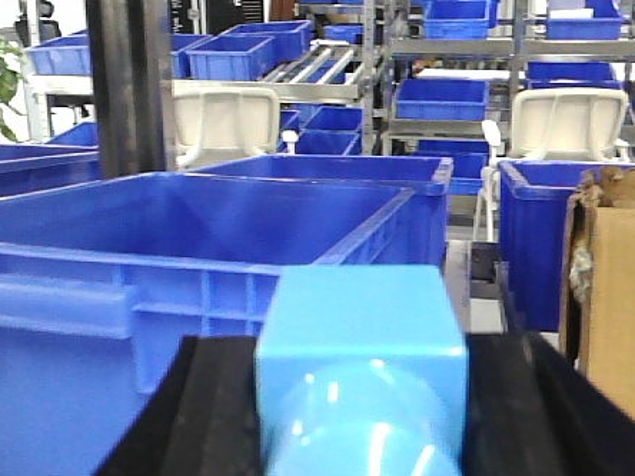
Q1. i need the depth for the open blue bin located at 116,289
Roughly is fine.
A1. 41 centimeters.

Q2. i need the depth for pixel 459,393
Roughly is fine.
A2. 10 centimeters.

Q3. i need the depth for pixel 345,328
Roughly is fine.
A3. 10 centimeters.

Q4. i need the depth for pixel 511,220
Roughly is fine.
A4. 89 centimeters.

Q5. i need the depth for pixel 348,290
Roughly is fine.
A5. 12 centimeters.

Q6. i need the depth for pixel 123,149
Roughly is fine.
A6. 93 centimeters.

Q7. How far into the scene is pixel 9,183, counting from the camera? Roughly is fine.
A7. 109 centimeters.

